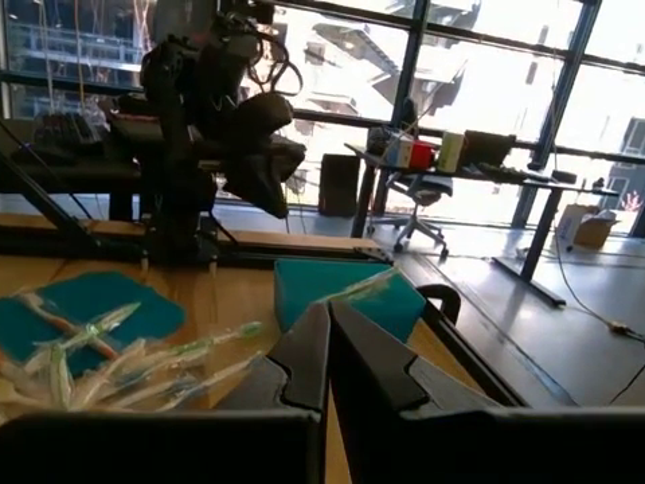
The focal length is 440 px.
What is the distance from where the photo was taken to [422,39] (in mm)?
3702

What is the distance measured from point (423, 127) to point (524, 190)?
134.4 centimetres

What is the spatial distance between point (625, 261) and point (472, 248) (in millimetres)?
1628

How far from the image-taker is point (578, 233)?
4515mm

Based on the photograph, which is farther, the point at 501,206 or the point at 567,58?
the point at 501,206

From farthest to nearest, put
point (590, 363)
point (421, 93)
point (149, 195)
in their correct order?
point (421, 93), point (590, 363), point (149, 195)

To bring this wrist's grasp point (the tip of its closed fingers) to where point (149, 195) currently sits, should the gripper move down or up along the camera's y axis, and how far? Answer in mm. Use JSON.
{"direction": "up", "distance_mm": 120}

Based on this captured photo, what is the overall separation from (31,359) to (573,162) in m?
4.99

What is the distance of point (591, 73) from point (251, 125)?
15.271 ft

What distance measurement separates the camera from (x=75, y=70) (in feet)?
10.68

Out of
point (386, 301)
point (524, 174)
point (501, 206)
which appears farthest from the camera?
point (501, 206)

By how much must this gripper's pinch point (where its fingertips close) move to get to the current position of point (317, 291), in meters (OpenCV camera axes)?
(-0.010, 0.049, 0.491)

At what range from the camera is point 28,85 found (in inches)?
127.08

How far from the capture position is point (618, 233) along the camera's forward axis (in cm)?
492.5

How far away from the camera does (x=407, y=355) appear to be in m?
0.07

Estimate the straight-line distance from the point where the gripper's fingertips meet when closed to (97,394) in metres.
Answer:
0.34

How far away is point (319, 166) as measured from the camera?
3.82 meters

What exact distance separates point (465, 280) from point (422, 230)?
0.68 metres

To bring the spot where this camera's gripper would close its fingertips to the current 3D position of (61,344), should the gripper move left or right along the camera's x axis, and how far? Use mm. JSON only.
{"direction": "left", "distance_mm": 260}

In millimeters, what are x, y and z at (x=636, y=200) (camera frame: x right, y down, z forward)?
(3320, -435, 4816)

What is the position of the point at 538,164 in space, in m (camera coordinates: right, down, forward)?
(2.048, -0.736, 4.277)

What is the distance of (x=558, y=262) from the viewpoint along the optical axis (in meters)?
3.92

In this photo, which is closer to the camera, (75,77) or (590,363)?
(590,363)

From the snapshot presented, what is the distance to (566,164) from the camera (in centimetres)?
444.0

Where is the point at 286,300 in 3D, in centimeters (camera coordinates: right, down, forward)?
(-4.4, 7.2, 53.4)

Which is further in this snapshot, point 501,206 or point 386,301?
point 501,206

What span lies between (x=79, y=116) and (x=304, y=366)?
1.46 m
